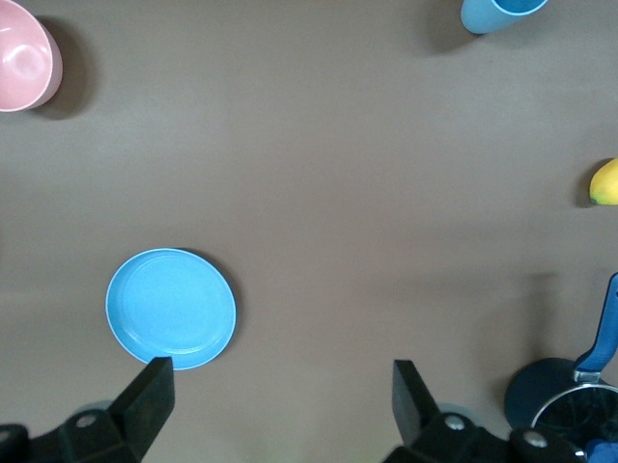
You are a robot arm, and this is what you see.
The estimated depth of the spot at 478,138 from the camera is 54 cm.
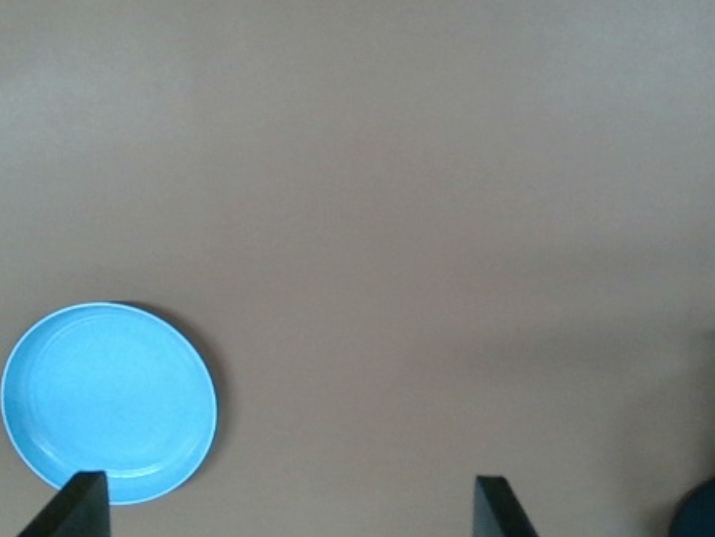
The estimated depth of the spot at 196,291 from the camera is 57 cm.
